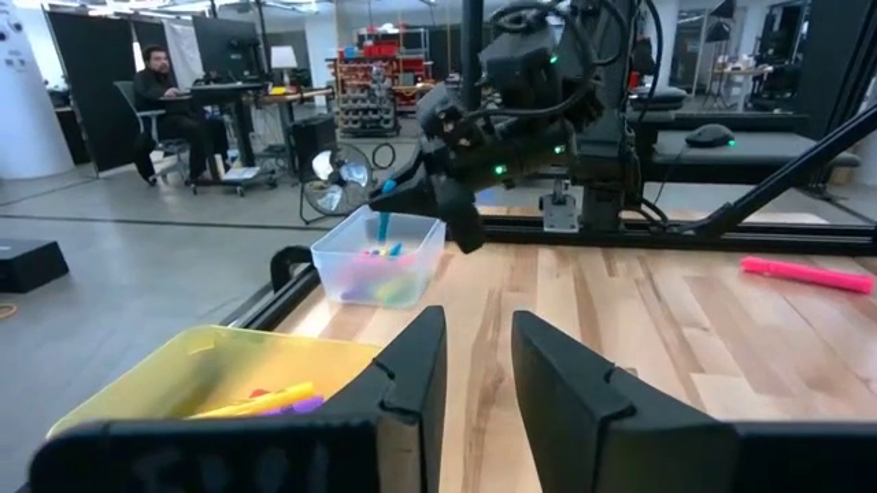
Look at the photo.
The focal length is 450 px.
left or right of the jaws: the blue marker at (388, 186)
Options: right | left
left
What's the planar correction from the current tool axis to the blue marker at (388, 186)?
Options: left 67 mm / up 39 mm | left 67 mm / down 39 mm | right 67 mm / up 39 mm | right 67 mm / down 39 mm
left 67 mm / down 39 mm
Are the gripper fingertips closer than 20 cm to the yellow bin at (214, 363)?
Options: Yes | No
No
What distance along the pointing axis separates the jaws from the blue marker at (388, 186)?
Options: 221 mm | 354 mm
354 mm
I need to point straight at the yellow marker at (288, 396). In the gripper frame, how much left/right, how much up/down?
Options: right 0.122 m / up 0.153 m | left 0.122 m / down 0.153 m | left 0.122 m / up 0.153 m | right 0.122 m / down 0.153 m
left 0.122 m / down 0.153 m
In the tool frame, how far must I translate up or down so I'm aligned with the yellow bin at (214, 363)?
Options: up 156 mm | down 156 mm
down 156 mm
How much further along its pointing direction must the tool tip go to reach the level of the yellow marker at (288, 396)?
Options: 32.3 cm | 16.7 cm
16.7 cm
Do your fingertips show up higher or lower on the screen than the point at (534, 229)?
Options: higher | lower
lower
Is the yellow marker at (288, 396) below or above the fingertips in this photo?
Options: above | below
below
